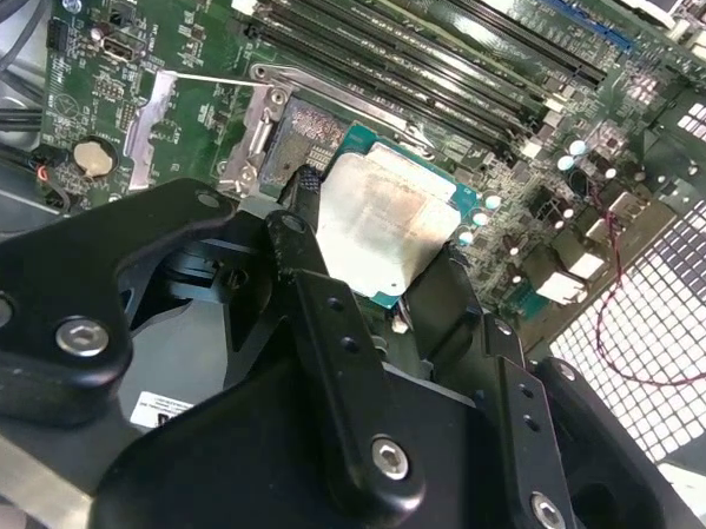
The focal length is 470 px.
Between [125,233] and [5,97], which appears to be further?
[5,97]

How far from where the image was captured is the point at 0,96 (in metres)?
0.244

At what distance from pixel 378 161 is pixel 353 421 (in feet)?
0.280

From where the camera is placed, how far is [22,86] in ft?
0.783

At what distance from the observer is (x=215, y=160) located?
25.0cm

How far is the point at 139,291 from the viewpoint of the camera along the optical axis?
3.40 inches

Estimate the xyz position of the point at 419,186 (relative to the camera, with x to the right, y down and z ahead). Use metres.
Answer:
(0.019, -0.023, 0.137)

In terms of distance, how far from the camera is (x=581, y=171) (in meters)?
0.247

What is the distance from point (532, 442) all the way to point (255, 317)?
0.195 ft

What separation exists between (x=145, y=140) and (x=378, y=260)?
0.113 m

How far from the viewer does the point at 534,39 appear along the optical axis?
0.210 meters

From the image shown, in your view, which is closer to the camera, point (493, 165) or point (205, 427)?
point (205, 427)

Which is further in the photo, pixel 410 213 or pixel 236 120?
pixel 236 120

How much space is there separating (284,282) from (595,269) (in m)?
0.222

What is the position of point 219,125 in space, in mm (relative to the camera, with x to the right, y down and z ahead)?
(-69, -72, 238)

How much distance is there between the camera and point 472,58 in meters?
0.216

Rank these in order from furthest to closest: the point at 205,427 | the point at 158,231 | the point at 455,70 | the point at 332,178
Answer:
the point at 455,70 > the point at 332,178 > the point at 158,231 > the point at 205,427

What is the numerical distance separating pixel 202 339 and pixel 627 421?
0.210m

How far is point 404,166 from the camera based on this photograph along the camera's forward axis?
135 mm

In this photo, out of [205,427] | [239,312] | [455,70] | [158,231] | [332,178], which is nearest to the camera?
[205,427]

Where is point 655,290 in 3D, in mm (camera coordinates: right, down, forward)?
(146, 12, 227)

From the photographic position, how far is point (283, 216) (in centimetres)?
11.4

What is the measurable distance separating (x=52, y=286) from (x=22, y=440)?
20 mm
